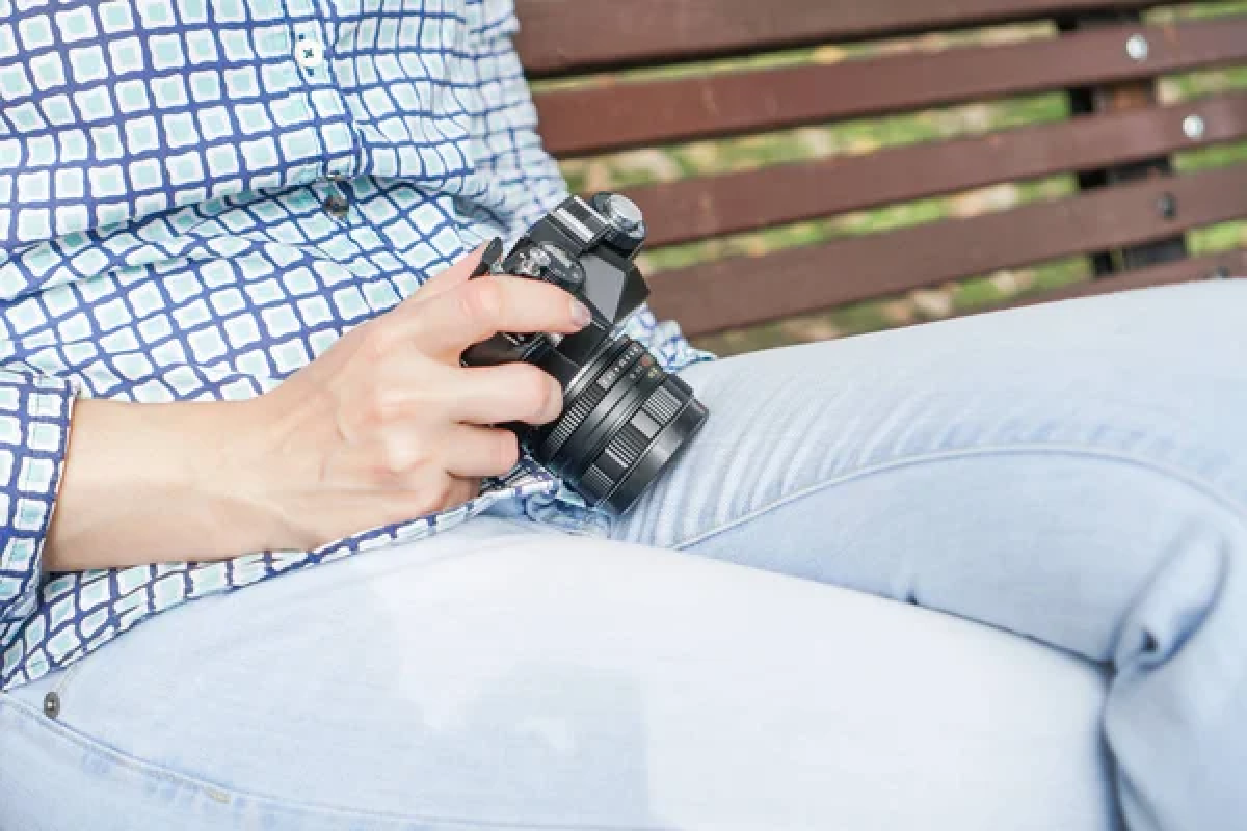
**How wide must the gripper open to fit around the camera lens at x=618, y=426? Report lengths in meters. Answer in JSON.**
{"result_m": 0.060}

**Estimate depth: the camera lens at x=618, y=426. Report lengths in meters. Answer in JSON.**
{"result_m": 0.840}

